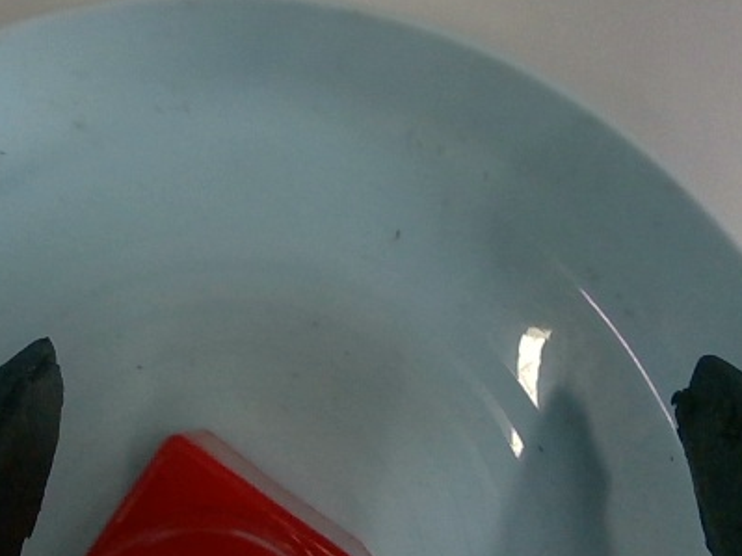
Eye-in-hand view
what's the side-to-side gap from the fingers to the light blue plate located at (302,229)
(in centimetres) left by 1.0 cm
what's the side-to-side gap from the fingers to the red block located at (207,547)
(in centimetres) left by 2.1 cm
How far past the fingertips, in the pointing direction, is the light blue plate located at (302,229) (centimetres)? about 3.0 cm
